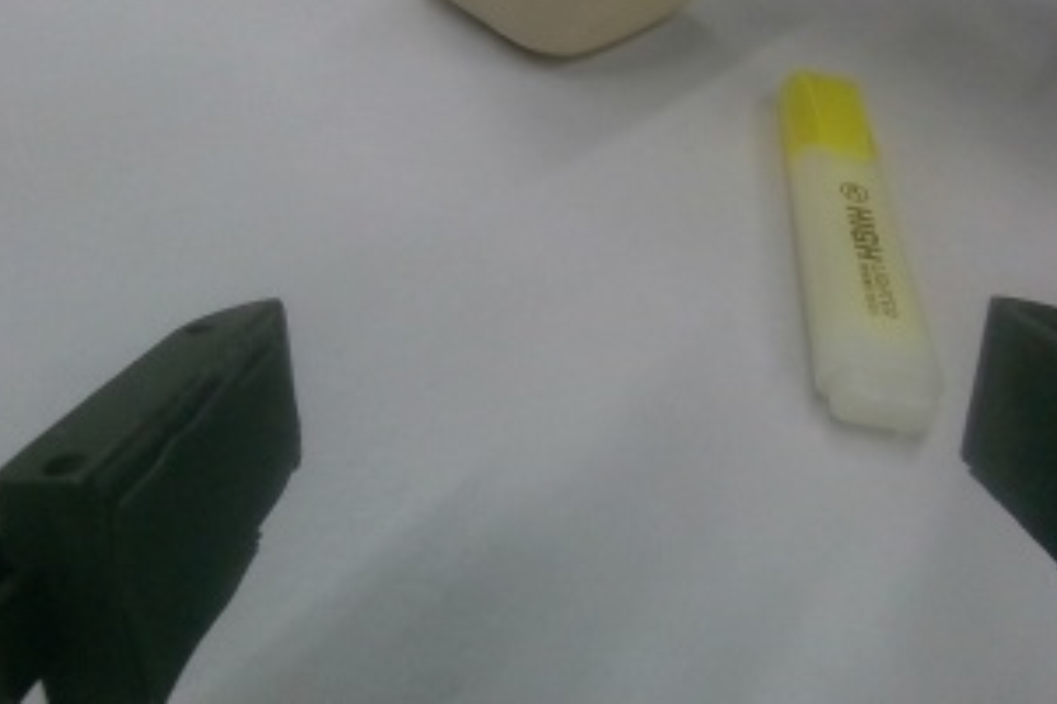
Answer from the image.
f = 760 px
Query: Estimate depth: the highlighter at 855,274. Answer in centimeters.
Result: Roughly 16.9 centimeters from the viewpoint.
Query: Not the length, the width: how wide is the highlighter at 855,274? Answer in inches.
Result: 0.9 inches
